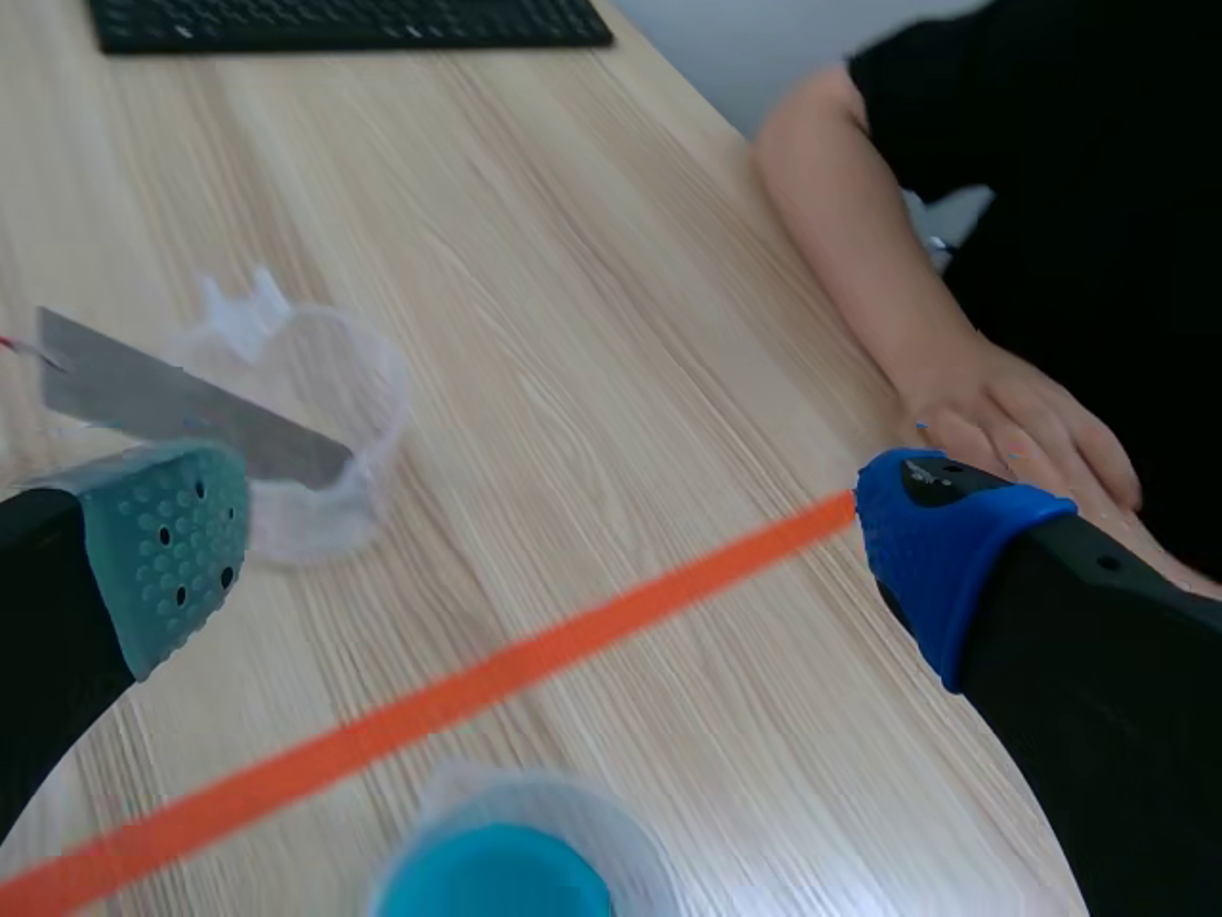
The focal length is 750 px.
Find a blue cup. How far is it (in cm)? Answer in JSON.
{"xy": [501, 866], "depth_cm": 26.3}
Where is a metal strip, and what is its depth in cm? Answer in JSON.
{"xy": [182, 405], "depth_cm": 27.4}
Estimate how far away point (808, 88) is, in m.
0.57
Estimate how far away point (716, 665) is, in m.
0.36
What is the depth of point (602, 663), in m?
0.35
